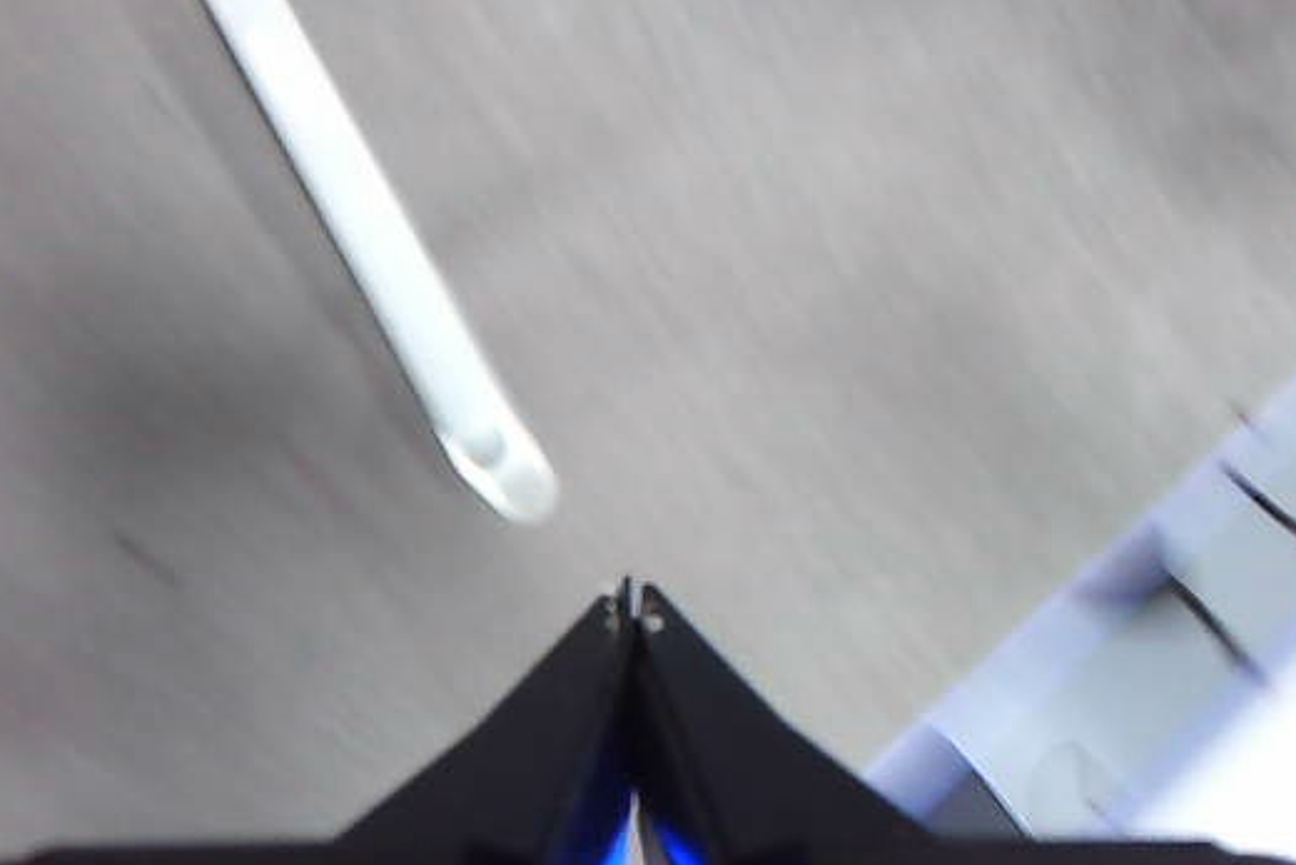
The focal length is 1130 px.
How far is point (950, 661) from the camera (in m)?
0.306
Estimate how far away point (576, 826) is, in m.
0.091
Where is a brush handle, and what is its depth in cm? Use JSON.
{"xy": [494, 454], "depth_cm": 29.8}
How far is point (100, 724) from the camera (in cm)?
26.0
